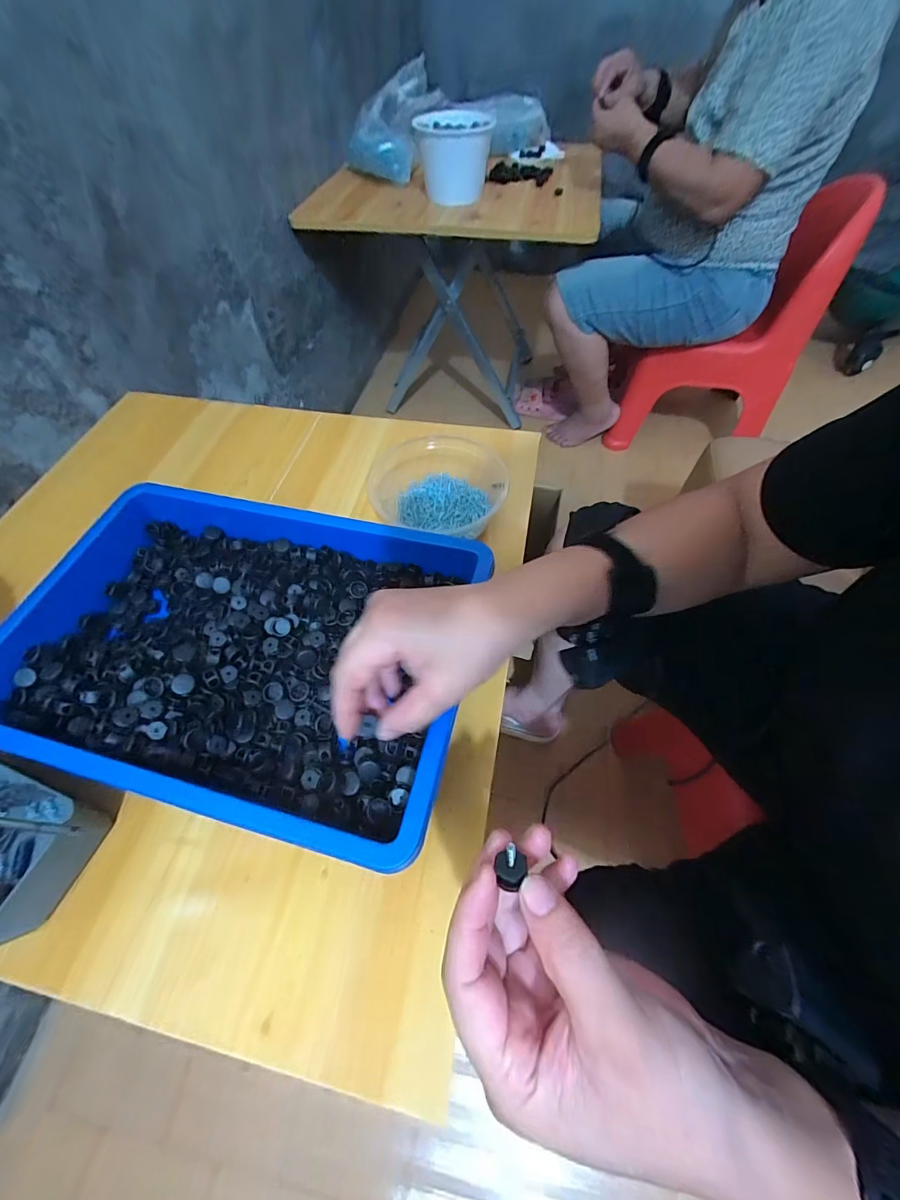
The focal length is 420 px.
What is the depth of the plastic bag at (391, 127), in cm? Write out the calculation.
Opposite edges: (423, 54), (366, 175)
True span ≈ 30.5 cm
Span in pixels = √((423 − 366)² + (175 − 54)²) = 134 px
Distance from the camera = focal length × true span / span in pixels = 420 × 30.5 / 134 = 95.6 cm
